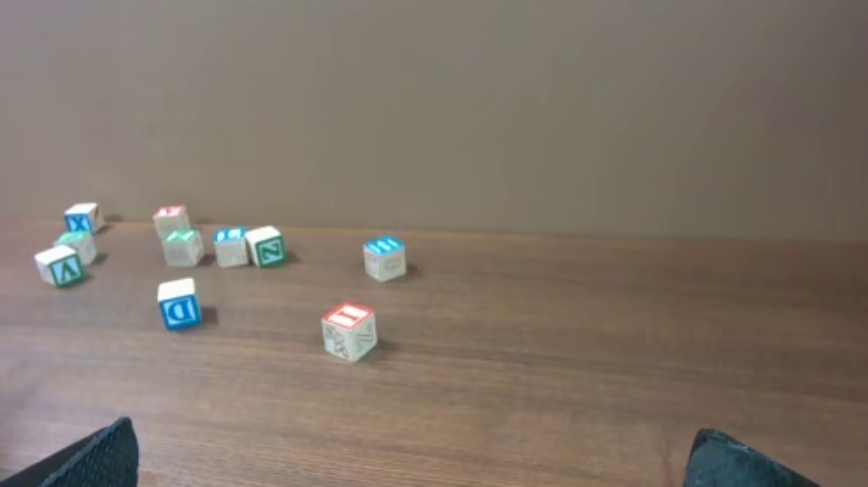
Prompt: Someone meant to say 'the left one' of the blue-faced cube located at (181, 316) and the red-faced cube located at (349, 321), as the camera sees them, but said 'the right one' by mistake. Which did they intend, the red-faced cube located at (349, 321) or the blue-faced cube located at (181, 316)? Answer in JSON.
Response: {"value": "the blue-faced cube"}

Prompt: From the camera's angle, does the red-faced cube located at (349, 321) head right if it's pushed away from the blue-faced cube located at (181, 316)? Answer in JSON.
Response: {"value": "yes"}

